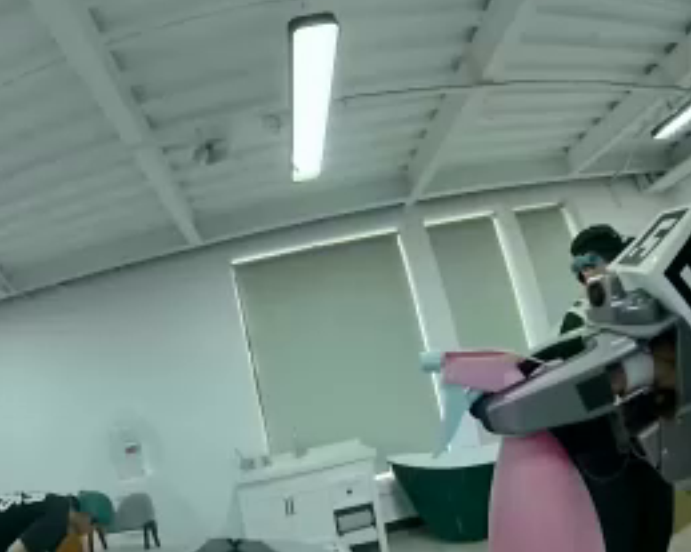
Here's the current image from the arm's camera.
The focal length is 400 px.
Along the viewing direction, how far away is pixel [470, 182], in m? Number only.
3.99
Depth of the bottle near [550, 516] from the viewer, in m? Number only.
0.22
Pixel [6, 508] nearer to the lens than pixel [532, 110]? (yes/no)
yes
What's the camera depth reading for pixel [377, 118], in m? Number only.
2.93
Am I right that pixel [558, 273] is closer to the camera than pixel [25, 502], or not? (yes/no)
no
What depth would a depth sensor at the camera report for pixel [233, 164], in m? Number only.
2.92
